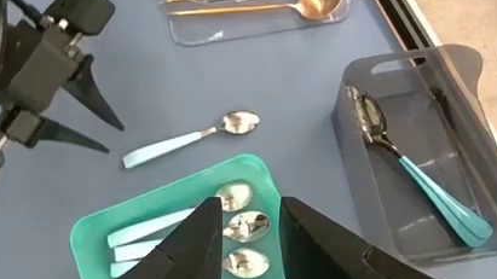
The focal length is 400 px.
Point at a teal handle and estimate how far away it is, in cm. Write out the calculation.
Pixel: (472, 227)
Opposite edges: (401, 157), (485, 241)
Size in the image = √((485 − 401)² + (241 − 157)²) = 119 px
True size ≈ 11.2 cm
Distance from the camera = focal length × true size ÷ size in the image = 400 × 11.2 ÷ 119 = 37.6 cm
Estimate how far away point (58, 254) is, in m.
0.401
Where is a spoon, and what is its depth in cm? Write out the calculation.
Pixel: (241, 121)
Opposite edges: (124, 157), (258, 116)
Size in the image = √((258 − 124)² + (157 − 116)²) = 140 px
True size ≈ 15.4 cm
Distance from the camera = focal length × true size ÷ size in the image = 400 × 15.4 ÷ 140 = 44.0 cm
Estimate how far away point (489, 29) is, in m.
1.441
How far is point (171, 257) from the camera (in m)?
0.070
